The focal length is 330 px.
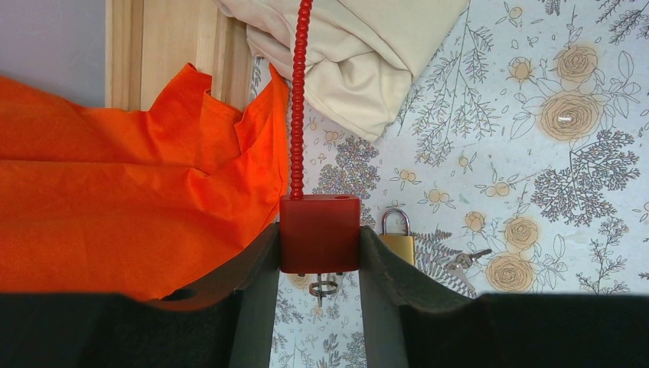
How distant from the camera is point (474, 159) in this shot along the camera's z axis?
0.31 meters

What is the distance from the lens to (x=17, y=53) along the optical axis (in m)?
0.42

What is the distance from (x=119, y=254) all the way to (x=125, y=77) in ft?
1.10

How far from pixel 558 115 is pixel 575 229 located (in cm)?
9.8

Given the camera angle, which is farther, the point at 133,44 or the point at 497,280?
the point at 133,44

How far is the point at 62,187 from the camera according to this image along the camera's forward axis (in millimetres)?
308

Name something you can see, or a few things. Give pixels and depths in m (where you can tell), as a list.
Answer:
- brass padlock [396, 240]: 0.340 m
- key [324, 288]

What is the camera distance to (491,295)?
3.6 cm

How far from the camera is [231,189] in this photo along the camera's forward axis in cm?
39.4

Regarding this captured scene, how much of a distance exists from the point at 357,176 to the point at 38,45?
1.494 ft

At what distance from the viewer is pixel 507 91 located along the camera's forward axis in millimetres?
287

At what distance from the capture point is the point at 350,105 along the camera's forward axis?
0.30 metres

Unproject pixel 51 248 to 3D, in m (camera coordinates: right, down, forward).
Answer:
(-0.215, 0.047, 0.255)

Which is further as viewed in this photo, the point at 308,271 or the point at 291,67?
the point at 291,67

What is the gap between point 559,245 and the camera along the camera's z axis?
0.930ft

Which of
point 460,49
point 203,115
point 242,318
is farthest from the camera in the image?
point 203,115

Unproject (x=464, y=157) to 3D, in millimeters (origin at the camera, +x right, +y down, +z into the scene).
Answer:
(131, -28, 311)

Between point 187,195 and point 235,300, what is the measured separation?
1.165ft
